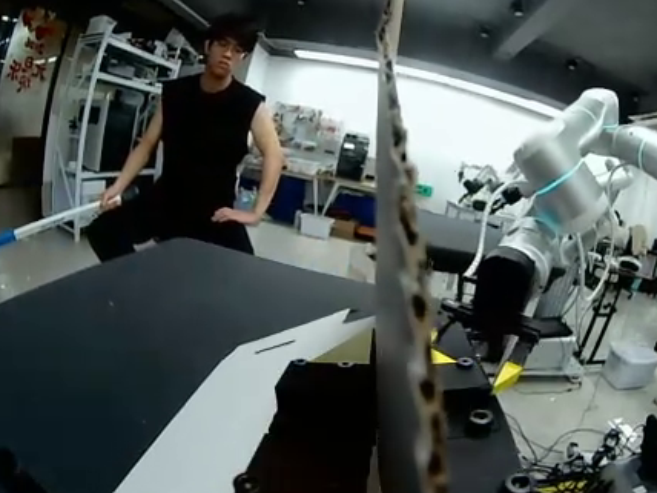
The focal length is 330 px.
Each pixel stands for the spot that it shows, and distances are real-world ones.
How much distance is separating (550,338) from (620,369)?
692mm

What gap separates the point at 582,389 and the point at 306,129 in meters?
4.85

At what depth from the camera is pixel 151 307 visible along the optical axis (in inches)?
17.04

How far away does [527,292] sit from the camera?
333 millimetres

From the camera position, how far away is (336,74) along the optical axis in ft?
15.34

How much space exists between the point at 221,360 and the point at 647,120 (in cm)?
544.6

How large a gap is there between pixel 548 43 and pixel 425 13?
1840mm

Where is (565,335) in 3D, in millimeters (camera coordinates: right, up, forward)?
(1297, -550, 1423)

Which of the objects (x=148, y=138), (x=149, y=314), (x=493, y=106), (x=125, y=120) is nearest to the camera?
(x=149, y=314)

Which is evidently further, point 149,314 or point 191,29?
point 191,29

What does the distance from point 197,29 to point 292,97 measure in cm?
197.7

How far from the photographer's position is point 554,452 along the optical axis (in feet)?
3.18

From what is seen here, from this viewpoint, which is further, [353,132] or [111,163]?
[353,132]

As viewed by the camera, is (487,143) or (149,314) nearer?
(149,314)

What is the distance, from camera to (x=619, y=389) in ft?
4.29

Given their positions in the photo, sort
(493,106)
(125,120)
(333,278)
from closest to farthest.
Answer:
1. (333,278)
2. (125,120)
3. (493,106)

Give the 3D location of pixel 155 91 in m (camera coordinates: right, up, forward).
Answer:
(-1.899, 1.533, 2.793)

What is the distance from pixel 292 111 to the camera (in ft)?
16.11

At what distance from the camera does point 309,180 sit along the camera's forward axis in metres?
4.58

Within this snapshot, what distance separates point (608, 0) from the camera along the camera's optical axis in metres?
1.58

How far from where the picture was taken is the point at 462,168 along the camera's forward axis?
4379mm

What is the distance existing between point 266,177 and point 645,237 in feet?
16.39

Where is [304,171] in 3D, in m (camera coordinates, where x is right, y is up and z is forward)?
(-0.356, 1.067, 4.564)
